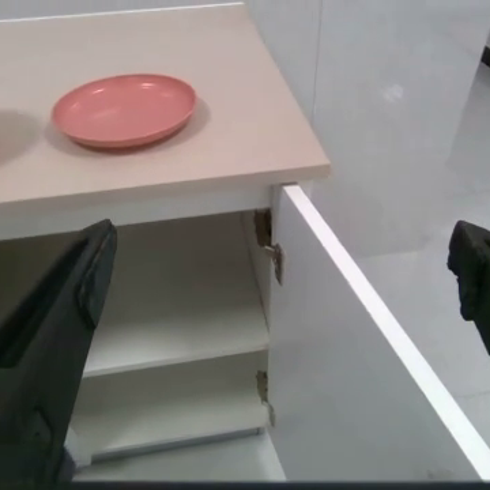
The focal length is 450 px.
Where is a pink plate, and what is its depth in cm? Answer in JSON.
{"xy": [123, 110], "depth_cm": 54.9}
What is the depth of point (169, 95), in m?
0.558
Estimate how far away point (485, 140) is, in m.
1.716
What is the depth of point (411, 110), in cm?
114.4
